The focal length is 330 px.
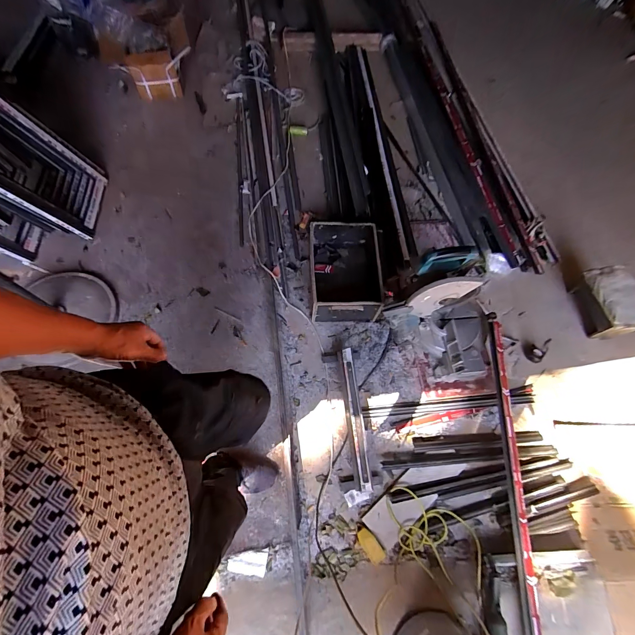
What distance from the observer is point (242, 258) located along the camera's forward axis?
1.491 meters

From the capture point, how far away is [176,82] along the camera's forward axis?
163.3cm

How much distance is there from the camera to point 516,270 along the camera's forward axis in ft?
4.865

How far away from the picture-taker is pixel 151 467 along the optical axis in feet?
1.128

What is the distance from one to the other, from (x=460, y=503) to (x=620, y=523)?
539 mm

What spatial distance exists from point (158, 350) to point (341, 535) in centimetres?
94.2

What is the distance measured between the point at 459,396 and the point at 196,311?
1.138 metres

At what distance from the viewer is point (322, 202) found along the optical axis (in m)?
1.687

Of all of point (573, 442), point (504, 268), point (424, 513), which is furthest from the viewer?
point (504, 268)

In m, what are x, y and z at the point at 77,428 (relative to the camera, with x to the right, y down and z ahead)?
(-0.202, 0.093, 0.274)

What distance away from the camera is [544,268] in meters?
1.516

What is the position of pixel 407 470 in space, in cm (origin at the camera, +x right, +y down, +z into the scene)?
(32.2, 54.9, 117.5)

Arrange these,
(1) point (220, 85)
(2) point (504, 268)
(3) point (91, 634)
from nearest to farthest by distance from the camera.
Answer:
1. (3) point (91, 634)
2. (2) point (504, 268)
3. (1) point (220, 85)

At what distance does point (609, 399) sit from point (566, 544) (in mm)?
599

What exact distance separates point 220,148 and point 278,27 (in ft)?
3.156

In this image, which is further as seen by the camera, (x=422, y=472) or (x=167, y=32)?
(x=167, y=32)

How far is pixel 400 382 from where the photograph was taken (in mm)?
1318

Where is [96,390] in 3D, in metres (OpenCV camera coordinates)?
(-0.278, 0.092, 0.411)

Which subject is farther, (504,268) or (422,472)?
(504,268)

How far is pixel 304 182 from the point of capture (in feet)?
5.622

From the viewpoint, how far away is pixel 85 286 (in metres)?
1.338

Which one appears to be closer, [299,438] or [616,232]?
[299,438]

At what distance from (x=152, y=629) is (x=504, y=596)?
1.113 metres
